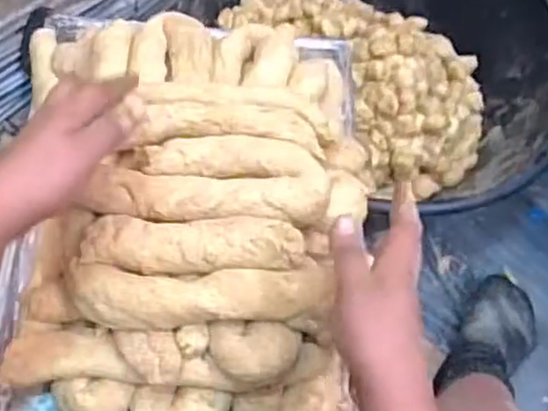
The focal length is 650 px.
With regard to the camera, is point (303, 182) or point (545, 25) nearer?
point (303, 182)

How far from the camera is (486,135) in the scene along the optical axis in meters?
1.070

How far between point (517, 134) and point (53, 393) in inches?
30.56

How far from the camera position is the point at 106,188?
50.1 centimetres

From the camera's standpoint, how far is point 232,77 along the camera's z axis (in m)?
0.607

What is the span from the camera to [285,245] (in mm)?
495

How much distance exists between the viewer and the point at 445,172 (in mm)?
1001

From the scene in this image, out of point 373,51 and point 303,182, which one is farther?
point 373,51

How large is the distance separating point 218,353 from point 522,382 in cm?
55.9

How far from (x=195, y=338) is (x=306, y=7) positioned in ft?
2.229

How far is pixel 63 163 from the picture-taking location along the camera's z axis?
0.389m

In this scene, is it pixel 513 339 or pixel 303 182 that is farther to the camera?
pixel 513 339

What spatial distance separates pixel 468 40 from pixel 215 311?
0.846 metres

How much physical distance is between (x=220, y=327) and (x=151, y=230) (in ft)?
0.296

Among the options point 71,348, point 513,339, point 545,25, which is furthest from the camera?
point 545,25

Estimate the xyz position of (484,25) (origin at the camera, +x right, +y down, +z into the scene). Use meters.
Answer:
(0.332, -0.288, 1.124)

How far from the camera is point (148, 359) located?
0.476m

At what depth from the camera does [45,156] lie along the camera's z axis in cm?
38.3

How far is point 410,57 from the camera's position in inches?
38.98

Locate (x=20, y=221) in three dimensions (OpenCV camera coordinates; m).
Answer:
(-0.152, 0.009, 0.375)

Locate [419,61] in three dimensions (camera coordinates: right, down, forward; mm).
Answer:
(209, -212, 1014)

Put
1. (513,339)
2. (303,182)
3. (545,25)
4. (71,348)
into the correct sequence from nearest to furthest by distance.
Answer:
(71,348), (303,182), (513,339), (545,25)

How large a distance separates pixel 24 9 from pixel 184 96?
0.511m
